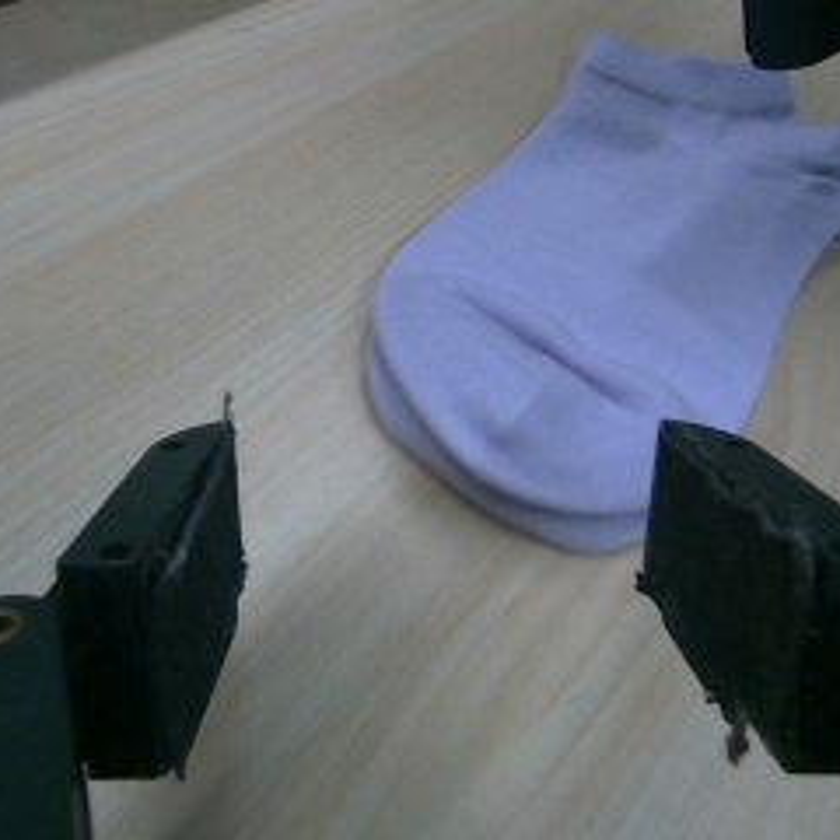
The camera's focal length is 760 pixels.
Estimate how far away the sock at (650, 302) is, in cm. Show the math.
Real size ≈ 8.7 cm
Endpoints: (476, 184), (765, 381)
Size in pixels = √((765 - 476)² + (381 - 184)²) = 350 px
Distance = focal length × real size / size in pixels = 760 × 8.7 / 350 = 18.9 cm
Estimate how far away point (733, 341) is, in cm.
18.9
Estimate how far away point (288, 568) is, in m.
0.13
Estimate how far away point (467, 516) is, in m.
0.15
